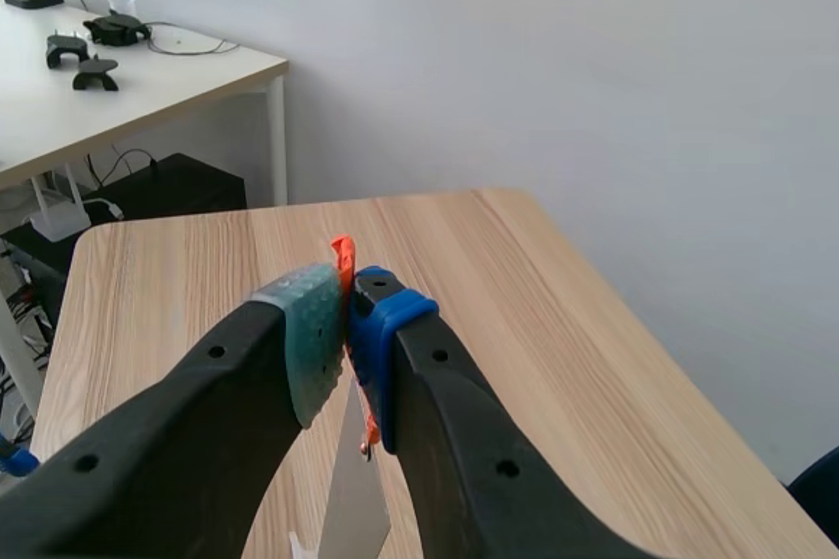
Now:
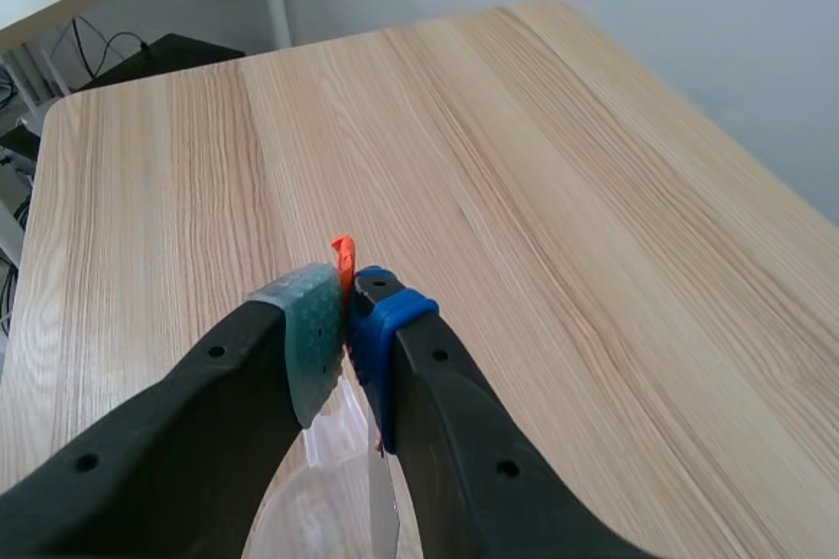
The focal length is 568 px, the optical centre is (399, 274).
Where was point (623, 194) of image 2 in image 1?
[557, 369]
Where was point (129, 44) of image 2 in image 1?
[140, 159]
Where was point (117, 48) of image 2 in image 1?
[128, 161]
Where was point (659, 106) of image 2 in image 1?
[592, 294]
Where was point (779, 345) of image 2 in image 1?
[668, 513]
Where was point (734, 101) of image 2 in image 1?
[660, 280]
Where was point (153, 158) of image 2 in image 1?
[169, 293]
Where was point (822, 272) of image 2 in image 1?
[706, 452]
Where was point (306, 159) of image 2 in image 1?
hidden
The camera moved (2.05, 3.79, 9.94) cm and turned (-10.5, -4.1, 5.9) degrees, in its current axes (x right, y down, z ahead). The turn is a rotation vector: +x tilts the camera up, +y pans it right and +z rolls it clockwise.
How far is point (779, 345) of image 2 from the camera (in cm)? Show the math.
In image 1: (668, 513)
Lens distortion: small
Without the rotation = (668, 513) rotated by (10.5, 4.1, -5.9) degrees = (721, 375)
Shift in x = 721 − 779 = -58 px
Pixels from centre = 721 − 399 = 322 px
Depth = (focal length × move right − pixels from centre × move ahead) ÷ shift = (568 × 2.05 − 322 × 9.94) ÷ (-58) = (1164.4 − 3200.68) ÷ (-58) = -2036.28 ÷ (-58) = 35.1 cm
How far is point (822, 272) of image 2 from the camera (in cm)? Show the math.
In image 1: (706, 452)
Lens distortion: small
Without the rotation = (706, 452) rotated by (10.5, 4.1, -5.9) degrees = (760, 314)
Shift in x = 760 − 822 = -62 px
Pixels from centre = 760 − 399 = 361 px
Depth = (focal length × move right − pixels from centre × move ahead) ÷ shift = (568 × 2.05 − 361 × 9.94) ÷ (-62) = (1164.4 − 3588.34) ÷ (-62) = -2423.94 ÷ (-62) = 39.1 cm
